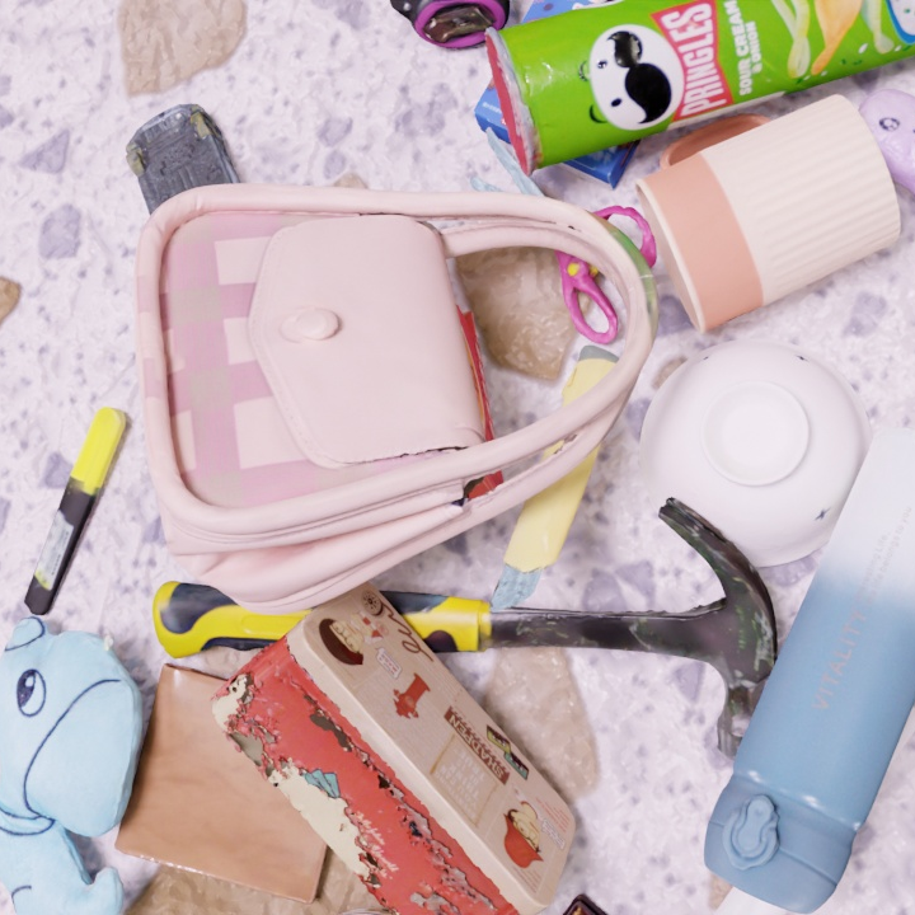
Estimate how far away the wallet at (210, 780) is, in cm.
61.4
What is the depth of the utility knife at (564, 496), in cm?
56.3
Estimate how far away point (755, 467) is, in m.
0.536
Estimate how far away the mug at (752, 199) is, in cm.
58.3
